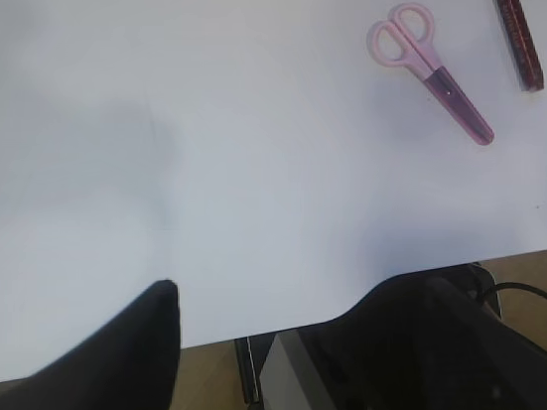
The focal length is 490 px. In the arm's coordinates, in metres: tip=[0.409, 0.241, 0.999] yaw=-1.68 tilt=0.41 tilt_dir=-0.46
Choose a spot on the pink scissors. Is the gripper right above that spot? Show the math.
Pink scissors: pixel (430, 71)
Going straight down, the gripper lands at: (248, 233)
Gap right in the image: about 0.137 m
Gap up in the image: about 0.123 m
Image right, in the arm's axes = (cos(yaw), sin(yaw)) = (cos(-1.68), sin(-1.68)) = (-0.109, -0.994)
Image up, in the arm's axes = (-sin(yaw), cos(yaw)) = (0.994, -0.109)
Move = gap right * image right + gap up * image up = 0.137 * (-0.109, -0.994) + 0.123 * (0.994, -0.109) = (0.107, -0.150) m
Target = tip + move = (0.409, 0.241) + (0.107, -0.150) = (0.516, 0.091) m
Distance to move = sqrt(0.107^2 + (-0.150)^2) = 0.184 m
Lined up (within 0.02 m)? 0.184 >= 0.02, so no
